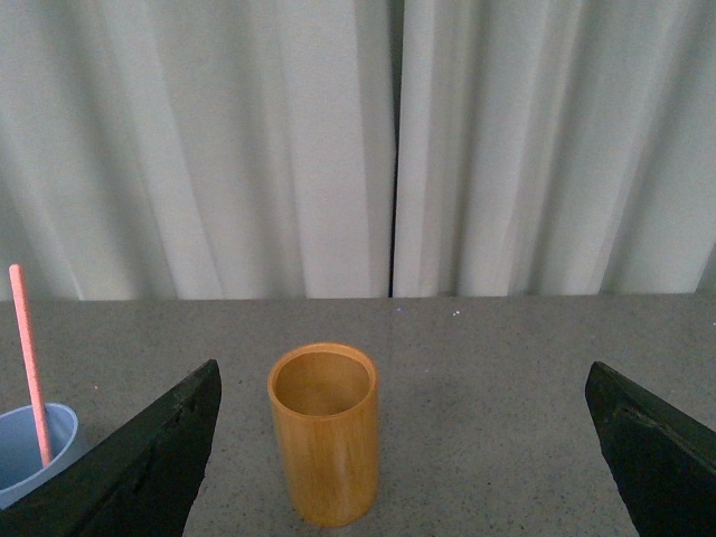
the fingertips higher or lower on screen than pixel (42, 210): Lower
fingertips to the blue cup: 0.39 m
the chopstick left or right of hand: Left
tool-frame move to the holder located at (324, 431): 0.03 m left, then 0.17 m down, then 0.13 m forward
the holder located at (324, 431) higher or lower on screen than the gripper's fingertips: Lower
